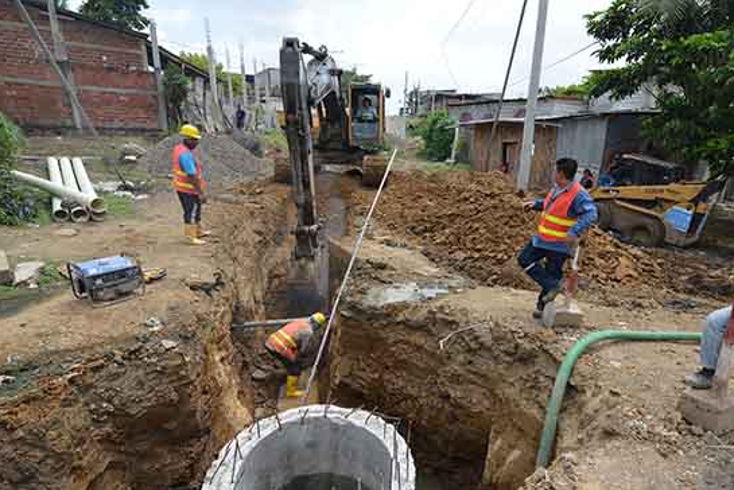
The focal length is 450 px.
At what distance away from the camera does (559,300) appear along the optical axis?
205 inches

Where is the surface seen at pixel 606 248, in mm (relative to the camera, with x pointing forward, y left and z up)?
(6947, -3921, -60)

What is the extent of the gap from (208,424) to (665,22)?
1175cm

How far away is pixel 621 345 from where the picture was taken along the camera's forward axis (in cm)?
419

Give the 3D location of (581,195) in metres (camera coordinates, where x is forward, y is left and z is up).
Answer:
(3.96, -1.97, 0.45)

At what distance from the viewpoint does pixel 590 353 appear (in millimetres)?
4059

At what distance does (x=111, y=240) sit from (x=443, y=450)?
5.90 meters

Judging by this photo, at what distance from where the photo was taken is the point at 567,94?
21.2 metres

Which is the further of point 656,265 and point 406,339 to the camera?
point 656,265

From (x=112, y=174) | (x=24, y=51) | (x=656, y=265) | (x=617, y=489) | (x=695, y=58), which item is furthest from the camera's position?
(x=24, y=51)

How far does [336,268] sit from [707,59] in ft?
26.7

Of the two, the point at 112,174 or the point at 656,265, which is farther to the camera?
the point at 112,174

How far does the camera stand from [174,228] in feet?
27.4

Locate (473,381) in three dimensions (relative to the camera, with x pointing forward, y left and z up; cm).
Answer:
(483, -120, -153)

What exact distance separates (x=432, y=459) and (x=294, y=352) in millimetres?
2329

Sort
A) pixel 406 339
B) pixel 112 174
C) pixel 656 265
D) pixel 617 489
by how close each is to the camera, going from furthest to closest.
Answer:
pixel 112 174 > pixel 656 265 > pixel 406 339 > pixel 617 489

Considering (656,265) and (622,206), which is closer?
(656,265)

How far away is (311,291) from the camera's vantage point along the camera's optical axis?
27.9ft

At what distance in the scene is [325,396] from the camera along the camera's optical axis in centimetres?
699

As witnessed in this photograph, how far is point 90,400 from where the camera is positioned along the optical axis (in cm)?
405

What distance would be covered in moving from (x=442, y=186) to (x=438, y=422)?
26.9 ft

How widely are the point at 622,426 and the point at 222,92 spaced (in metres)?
33.1

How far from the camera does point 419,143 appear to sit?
107 feet
